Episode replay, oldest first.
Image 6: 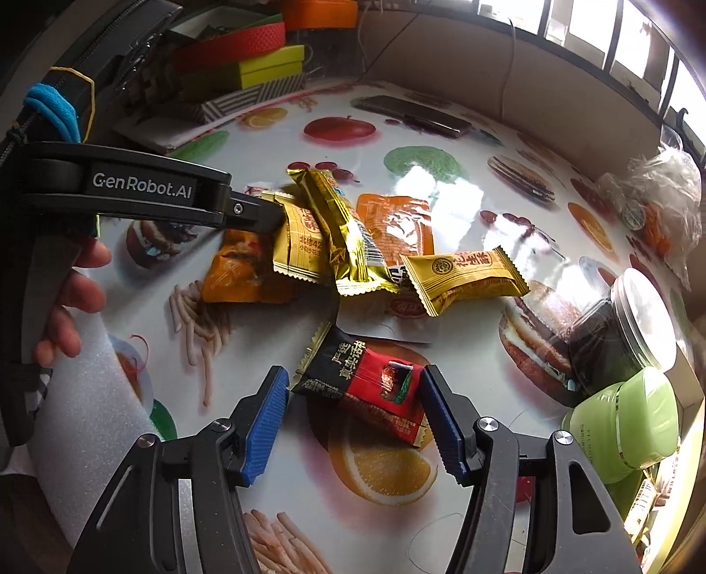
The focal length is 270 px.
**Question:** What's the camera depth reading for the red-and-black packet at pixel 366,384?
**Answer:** 11.0 cm

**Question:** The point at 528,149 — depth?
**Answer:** 31.3 cm

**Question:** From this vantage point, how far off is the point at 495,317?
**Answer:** 14.7 cm

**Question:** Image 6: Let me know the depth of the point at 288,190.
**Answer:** 19.6 cm

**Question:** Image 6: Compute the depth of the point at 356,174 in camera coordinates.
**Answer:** 21.8 cm

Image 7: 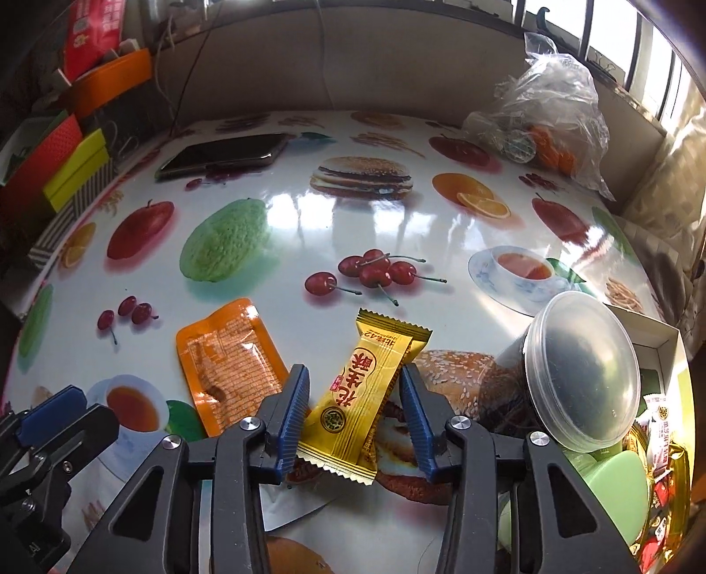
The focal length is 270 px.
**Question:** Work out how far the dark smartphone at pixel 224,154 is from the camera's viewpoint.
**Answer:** 25.4 cm

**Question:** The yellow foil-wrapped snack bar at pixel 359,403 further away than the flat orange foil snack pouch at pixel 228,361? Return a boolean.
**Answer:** false

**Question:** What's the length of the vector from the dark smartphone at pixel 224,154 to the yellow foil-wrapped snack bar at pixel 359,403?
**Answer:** 29.6 cm

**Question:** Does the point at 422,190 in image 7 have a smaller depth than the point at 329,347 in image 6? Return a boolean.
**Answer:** false

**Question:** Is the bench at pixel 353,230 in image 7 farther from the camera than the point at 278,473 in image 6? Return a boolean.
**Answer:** true

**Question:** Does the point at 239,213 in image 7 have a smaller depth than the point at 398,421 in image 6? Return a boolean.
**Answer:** false

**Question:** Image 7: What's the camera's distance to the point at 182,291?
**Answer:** 15.9 cm

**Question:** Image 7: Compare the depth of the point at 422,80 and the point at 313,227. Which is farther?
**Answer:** the point at 422,80

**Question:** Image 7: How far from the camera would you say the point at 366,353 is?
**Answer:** 12.0 cm

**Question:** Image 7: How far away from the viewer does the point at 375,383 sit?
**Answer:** 11.0 cm

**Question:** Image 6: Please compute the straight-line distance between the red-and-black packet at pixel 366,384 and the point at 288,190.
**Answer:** 15.8 cm

